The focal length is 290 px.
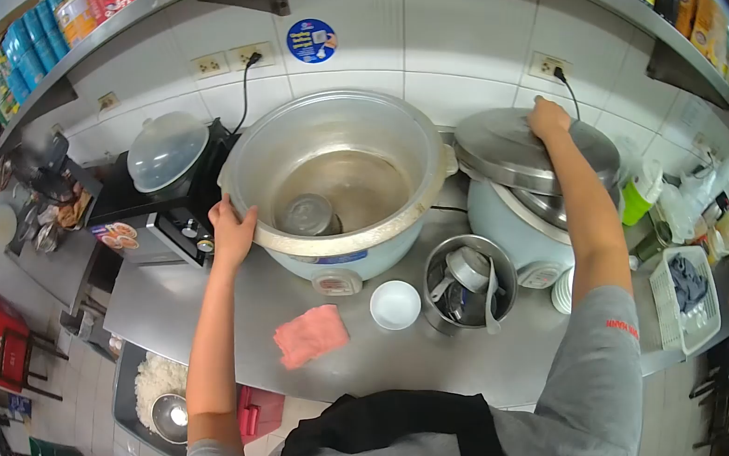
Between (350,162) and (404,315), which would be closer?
(404,315)

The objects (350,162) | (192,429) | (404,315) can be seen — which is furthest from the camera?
(350,162)

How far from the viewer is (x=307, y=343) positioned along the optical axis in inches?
22.17

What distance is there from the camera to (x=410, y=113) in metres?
0.579

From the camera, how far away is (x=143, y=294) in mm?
678

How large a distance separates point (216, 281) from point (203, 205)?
0.965ft

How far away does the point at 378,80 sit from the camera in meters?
0.650

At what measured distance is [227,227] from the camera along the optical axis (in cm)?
40.6

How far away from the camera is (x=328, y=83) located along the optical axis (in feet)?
2.184

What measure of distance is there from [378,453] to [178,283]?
0.764 metres

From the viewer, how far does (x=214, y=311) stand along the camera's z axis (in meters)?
0.339

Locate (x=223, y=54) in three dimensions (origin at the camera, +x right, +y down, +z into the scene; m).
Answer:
(-0.360, -0.454, 0.576)

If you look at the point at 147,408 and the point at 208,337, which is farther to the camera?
the point at 147,408

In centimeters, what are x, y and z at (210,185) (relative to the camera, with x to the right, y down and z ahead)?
(-34.9, -9.8, 58.1)

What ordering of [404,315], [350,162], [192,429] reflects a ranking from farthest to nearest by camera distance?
[350,162] → [404,315] → [192,429]

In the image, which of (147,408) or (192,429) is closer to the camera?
(192,429)

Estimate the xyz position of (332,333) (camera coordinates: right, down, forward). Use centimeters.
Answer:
(-6.8, 22.4, 57.8)

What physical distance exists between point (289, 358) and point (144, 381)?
2.036ft

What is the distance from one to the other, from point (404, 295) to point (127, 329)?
2.869 feet

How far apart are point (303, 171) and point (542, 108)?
580 millimetres

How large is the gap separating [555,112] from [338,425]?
0.576 metres

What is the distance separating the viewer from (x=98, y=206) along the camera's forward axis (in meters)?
1.057

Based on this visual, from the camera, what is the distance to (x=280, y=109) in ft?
1.995
